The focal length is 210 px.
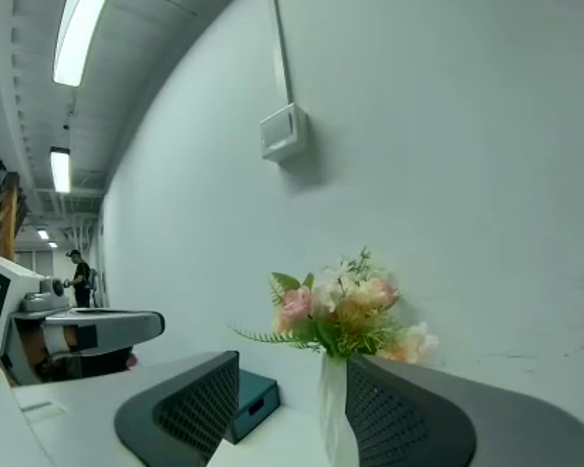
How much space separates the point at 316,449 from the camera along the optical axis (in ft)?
0.885

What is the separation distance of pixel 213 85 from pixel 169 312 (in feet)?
2.942

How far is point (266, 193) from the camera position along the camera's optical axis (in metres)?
0.459

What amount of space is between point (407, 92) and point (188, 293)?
797 millimetres

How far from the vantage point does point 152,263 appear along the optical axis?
0.951m

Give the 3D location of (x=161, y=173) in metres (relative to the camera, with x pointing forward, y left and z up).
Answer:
(0.903, 0.604, 0.285)

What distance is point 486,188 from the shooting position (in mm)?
218

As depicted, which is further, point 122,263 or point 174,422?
point 122,263

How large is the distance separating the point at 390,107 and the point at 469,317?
32.8 centimetres

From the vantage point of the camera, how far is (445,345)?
0.772ft

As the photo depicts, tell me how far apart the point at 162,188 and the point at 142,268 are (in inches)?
21.04

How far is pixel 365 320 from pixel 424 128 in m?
0.277

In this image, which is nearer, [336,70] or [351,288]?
[351,288]

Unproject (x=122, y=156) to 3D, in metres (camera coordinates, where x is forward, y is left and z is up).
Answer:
(1.746, 1.641, 0.777)

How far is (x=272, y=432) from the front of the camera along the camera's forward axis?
326 millimetres

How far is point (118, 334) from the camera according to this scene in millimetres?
139

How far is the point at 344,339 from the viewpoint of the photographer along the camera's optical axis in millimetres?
215

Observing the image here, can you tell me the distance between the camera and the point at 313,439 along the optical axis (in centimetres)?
29.6

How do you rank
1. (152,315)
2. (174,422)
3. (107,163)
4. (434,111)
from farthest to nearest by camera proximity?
(107,163)
(434,111)
(152,315)
(174,422)

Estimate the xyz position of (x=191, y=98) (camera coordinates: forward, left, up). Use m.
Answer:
(0.758, 0.405, 0.552)

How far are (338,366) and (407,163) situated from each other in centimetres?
29.2

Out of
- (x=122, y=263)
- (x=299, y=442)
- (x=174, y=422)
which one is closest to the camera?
(x=174, y=422)

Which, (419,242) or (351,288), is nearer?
(351,288)
